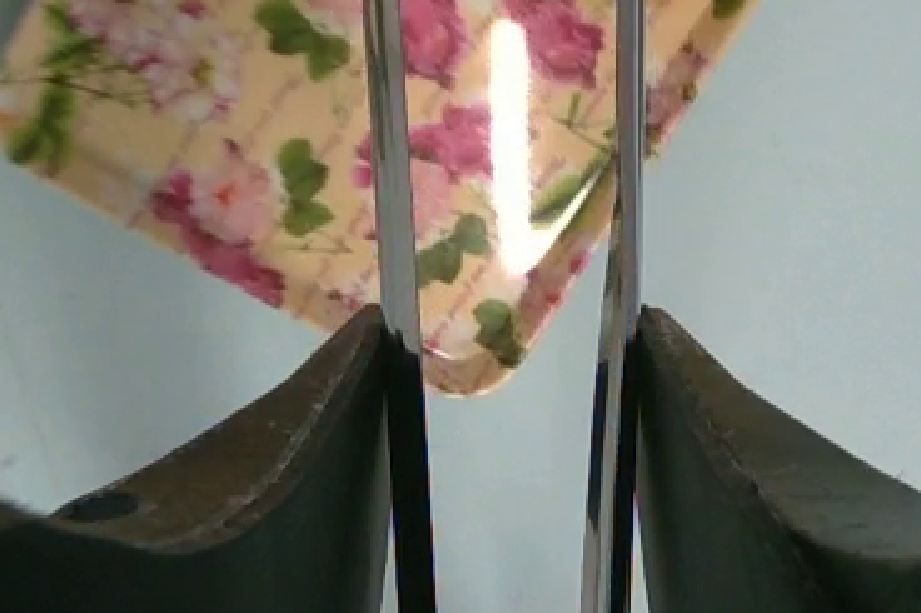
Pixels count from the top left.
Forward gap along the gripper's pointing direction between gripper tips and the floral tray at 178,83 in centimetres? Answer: Something like 17.5 cm.
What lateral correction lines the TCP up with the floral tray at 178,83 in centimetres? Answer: My estimate is 12.1 cm left.
